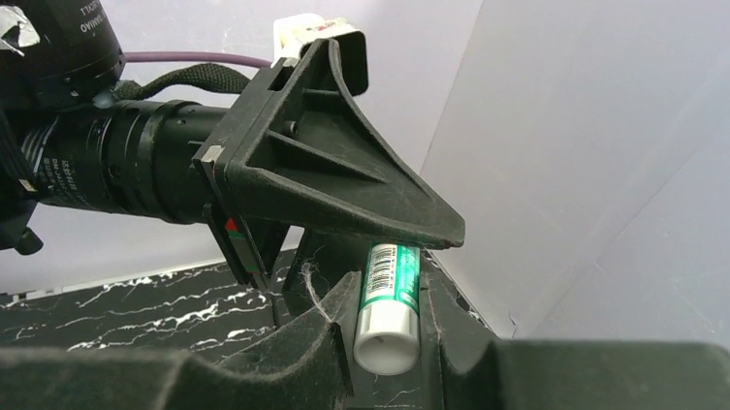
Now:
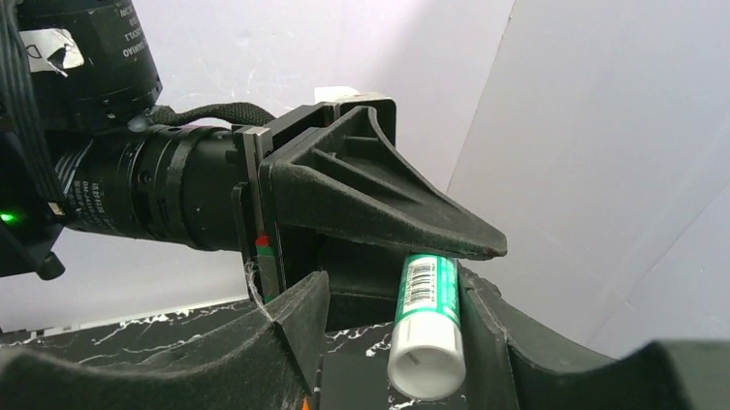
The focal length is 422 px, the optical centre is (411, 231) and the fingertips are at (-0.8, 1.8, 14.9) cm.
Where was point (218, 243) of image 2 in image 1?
[192, 217]
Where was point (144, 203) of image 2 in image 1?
[120, 192]
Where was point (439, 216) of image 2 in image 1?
[401, 199]
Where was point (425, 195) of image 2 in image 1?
[389, 169]
